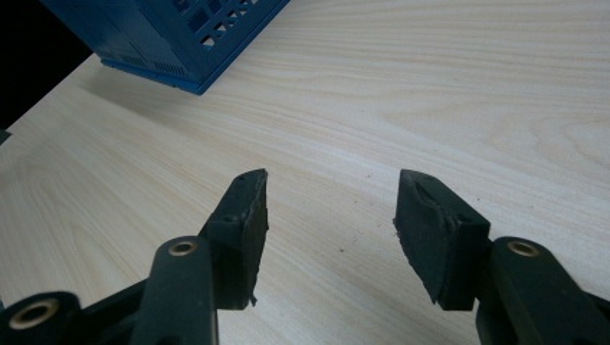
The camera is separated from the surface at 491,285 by 6.6 centimetres.
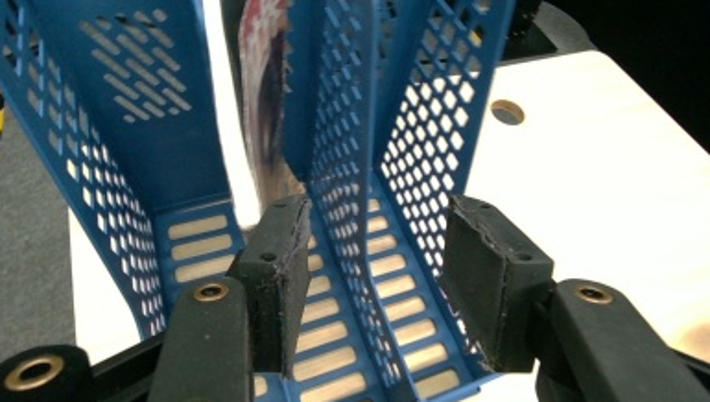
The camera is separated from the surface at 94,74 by 25.7 centimetres.
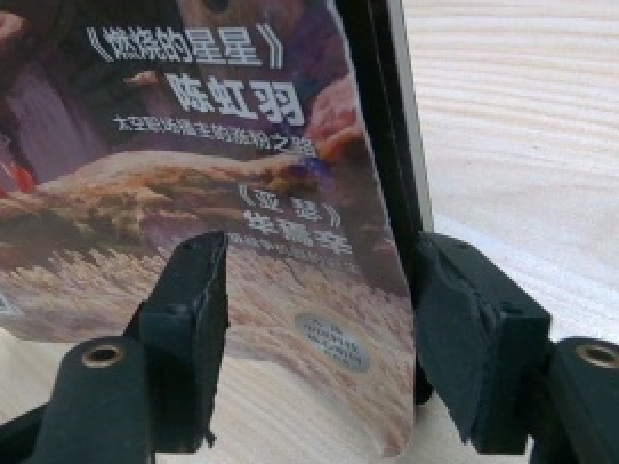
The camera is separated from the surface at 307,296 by 11.9 centimetres.
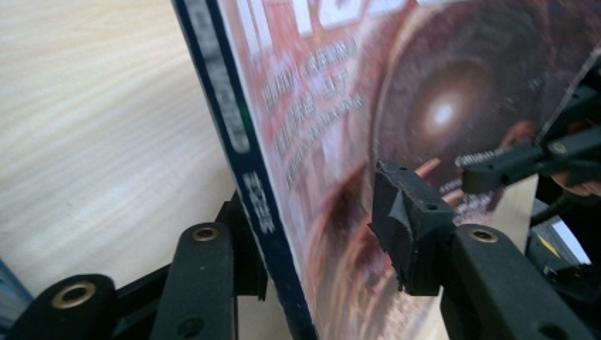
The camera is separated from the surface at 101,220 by 18.7 centimetres.
